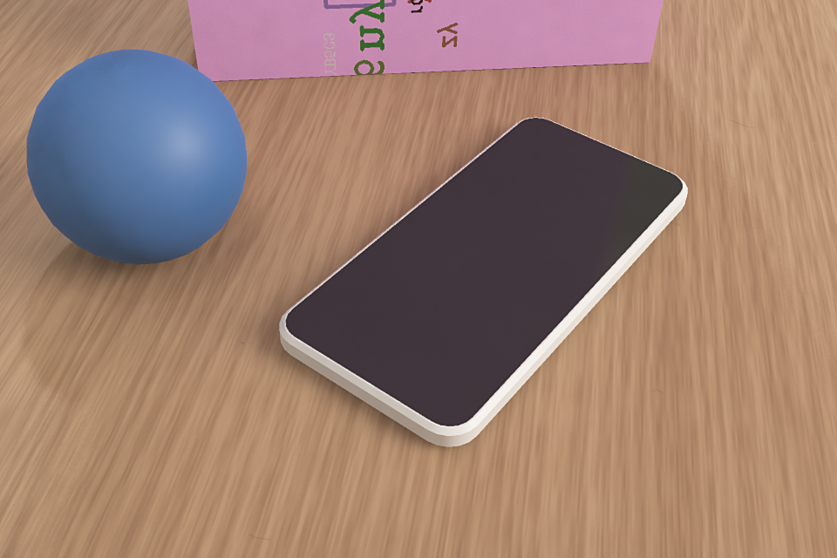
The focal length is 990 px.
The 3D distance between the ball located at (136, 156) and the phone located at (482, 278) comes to 11.1 cm.
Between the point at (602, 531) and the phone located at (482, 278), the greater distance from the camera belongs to the phone located at (482, 278).
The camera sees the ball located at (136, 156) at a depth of 28.1 cm.
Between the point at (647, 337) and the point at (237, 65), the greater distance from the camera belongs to the point at (237, 65).
